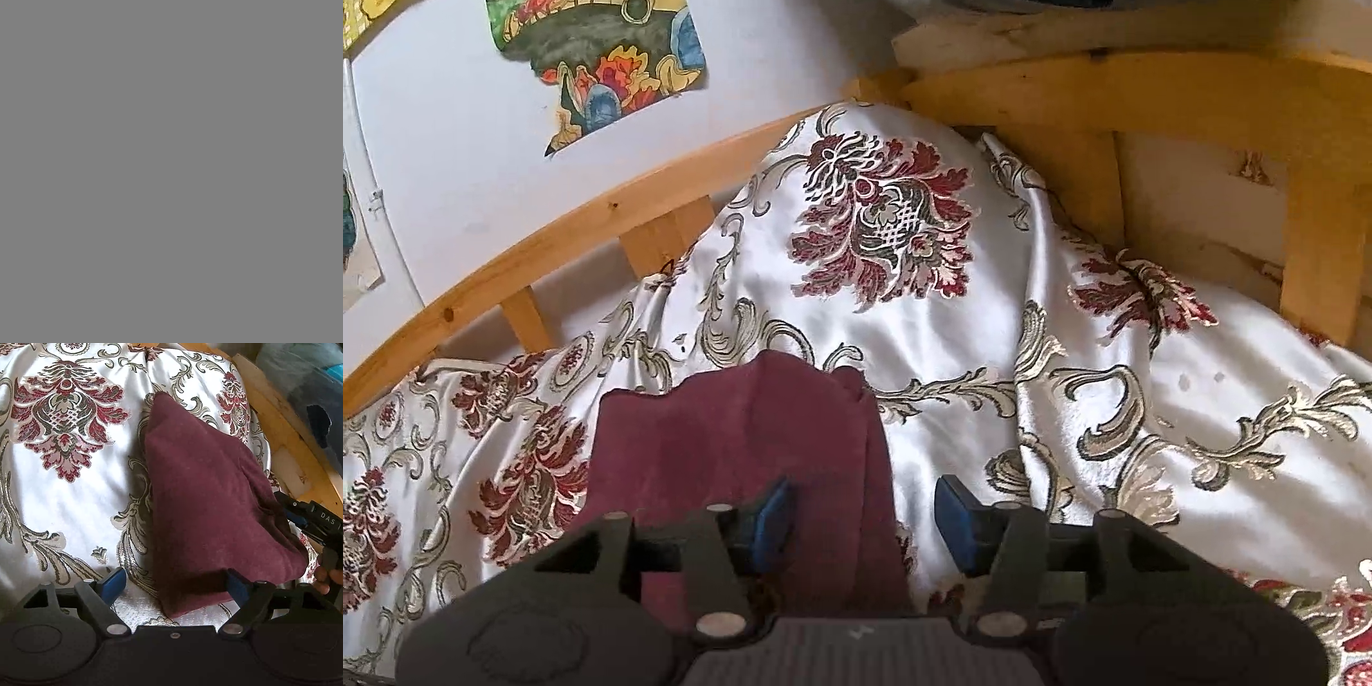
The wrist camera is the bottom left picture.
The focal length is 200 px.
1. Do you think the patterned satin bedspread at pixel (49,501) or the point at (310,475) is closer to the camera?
patterned satin bedspread at pixel (49,501)
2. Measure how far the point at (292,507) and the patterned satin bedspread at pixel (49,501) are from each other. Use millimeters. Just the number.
273
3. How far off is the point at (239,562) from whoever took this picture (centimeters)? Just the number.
16.1
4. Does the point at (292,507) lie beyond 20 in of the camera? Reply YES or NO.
NO
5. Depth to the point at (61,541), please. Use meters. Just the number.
0.135
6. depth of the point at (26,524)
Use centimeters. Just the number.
11.9
